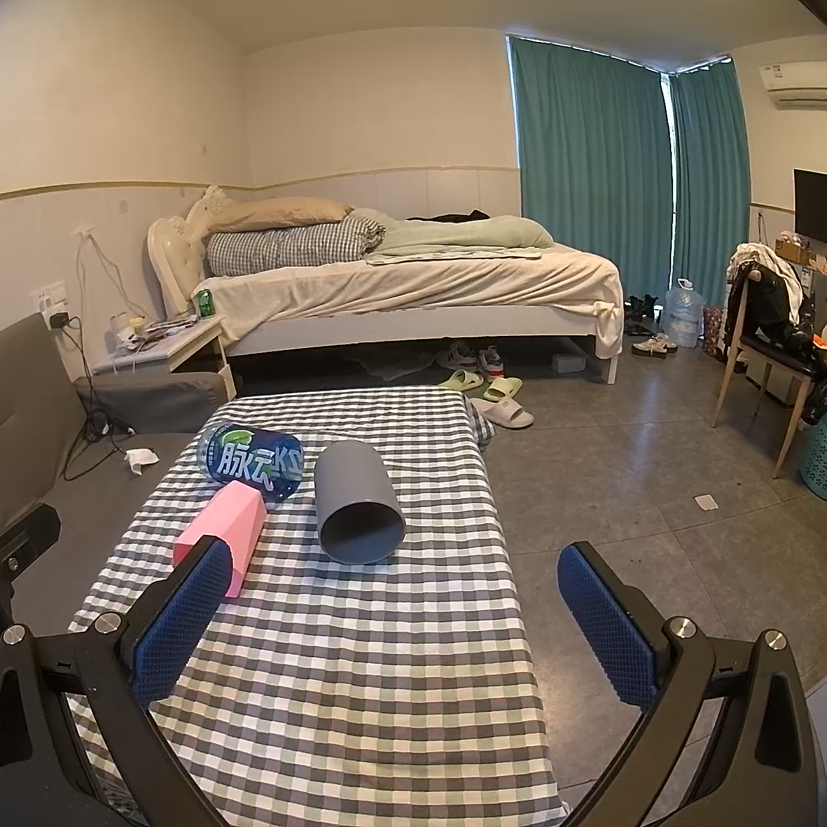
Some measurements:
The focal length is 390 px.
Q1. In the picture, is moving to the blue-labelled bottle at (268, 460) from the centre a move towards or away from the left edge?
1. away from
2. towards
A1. 2

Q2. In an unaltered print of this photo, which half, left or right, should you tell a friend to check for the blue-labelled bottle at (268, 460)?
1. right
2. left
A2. 2

